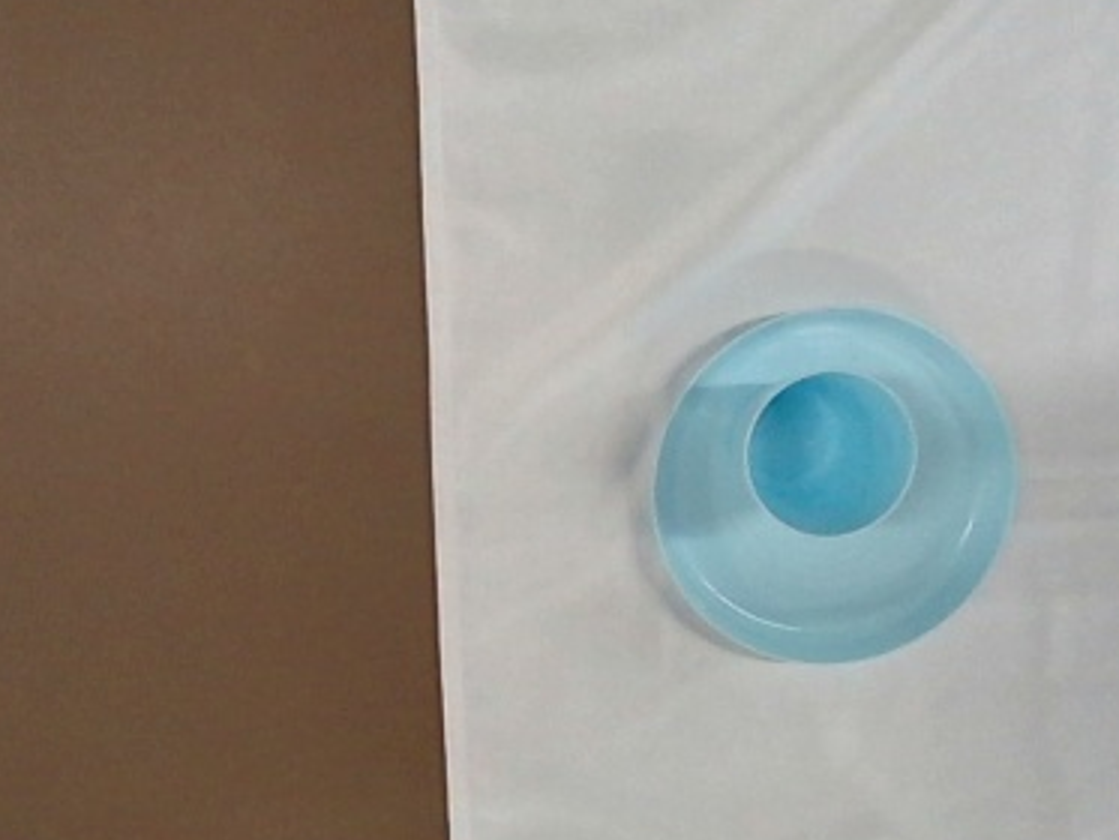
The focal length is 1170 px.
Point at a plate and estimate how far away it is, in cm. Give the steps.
Pixel: (835, 487)
Edge pixels: (652, 486), (1015, 486)
Apparent size = 1015 - 652 = 363 px
Actual size ≈ 18.9 cm
Depth = focal length · actual size / apparent size = 1170 · 18.9 / 363 = 60.9 cm
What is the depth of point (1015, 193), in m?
0.586
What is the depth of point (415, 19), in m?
0.576
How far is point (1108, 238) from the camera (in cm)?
58.9
